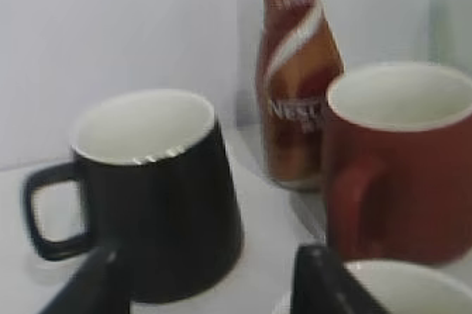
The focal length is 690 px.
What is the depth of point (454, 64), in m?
0.55
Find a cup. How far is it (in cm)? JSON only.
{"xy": [150, 168], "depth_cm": 34.1}
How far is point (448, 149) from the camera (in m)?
0.34
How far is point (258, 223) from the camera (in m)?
0.42
